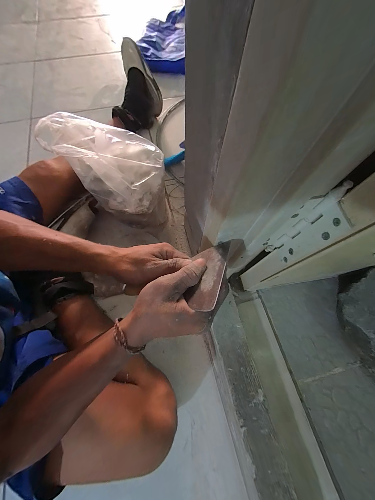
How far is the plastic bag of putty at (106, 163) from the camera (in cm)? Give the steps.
Opposite edges: (34, 136), (163, 175)
Real size ≈ 30.2 cm
Size in the image = √((163 − 34)² + (175 − 136)²) = 135 px
Focal length ≈ 190 px
Depth = focal length × real size / size in the image = 190 × 30.2 / 135 = 42.5 cm
